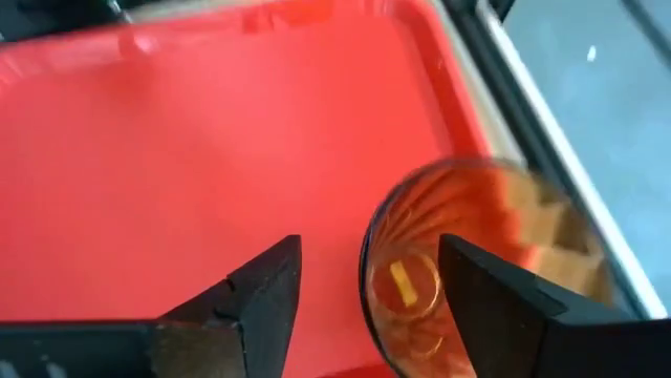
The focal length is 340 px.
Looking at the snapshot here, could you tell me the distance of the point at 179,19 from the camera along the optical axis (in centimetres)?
32.2

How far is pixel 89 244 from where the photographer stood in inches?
10.93

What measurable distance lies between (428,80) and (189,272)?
0.272 metres

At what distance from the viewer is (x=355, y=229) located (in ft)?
0.929

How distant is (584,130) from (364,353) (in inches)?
56.86

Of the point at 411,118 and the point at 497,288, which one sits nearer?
the point at 497,288

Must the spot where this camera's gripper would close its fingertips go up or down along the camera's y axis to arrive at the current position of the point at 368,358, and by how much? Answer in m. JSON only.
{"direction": "down", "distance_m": 0.108}

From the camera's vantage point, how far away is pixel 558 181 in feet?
0.935

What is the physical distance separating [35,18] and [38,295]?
0.818 ft

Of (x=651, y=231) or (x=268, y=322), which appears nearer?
(x=268, y=322)

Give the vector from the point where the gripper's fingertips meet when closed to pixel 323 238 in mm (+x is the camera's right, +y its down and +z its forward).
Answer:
(-24, 21, 172)

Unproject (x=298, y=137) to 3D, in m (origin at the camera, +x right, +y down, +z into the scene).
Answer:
(-0.038, -0.048, 0.307)

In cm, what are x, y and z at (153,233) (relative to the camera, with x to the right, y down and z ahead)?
(-15.5, 3.6, 28.1)

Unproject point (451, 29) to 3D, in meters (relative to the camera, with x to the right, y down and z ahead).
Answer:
(0.111, -0.161, 0.340)

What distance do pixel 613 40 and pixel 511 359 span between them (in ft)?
6.201

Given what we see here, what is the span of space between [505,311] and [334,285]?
210 millimetres

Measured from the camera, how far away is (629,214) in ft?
3.986

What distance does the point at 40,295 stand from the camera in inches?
10.45

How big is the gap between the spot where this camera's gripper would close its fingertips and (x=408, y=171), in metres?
0.198

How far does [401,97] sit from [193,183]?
0.664 feet

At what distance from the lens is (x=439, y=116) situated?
0.312 meters

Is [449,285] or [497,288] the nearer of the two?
[497,288]

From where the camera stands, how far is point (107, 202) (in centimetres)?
28.8

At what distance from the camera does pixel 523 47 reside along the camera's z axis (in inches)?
55.32

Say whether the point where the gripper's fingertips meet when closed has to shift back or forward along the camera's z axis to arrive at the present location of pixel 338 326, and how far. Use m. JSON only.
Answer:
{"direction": "forward", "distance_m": 0.152}

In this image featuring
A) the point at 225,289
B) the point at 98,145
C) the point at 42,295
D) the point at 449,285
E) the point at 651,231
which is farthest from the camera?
the point at 651,231

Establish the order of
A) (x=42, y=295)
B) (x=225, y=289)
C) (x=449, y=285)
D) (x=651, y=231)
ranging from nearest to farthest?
(x=225, y=289) < (x=449, y=285) < (x=42, y=295) < (x=651, y=231)
